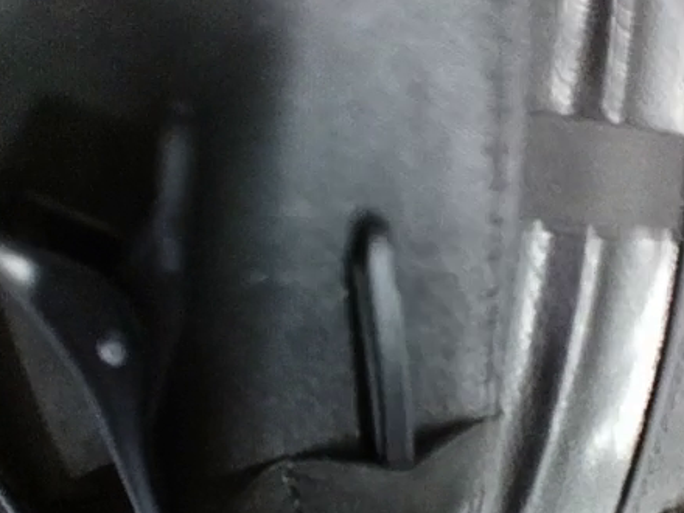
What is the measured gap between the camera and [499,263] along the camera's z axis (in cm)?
8.1

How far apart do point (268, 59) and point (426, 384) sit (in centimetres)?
6.3

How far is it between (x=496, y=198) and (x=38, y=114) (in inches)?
3.64

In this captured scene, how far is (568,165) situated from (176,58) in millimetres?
71

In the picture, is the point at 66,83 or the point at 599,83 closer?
the point at 599,83

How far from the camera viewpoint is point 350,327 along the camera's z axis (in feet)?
0.277

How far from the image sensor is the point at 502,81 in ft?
0.257

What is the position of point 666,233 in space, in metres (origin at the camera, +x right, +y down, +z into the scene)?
(0.052, -0.005, 0.073)

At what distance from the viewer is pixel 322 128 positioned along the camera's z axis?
8.8 cm

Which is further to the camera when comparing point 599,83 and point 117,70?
point 117,70

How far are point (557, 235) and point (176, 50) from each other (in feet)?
0.246

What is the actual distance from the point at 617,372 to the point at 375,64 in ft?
0.221

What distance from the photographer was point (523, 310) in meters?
0.082

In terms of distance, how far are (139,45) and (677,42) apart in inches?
3.67

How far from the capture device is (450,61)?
80 millimetres

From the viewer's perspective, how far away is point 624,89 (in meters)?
0.069

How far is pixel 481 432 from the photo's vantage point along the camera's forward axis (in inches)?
3.51

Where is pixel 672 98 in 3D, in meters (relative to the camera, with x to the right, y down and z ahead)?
(0.050, -0.026, 0.068)

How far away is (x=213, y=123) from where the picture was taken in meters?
0.091

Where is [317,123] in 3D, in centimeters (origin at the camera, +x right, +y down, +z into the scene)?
(-0.4, -2.3, 8.8)
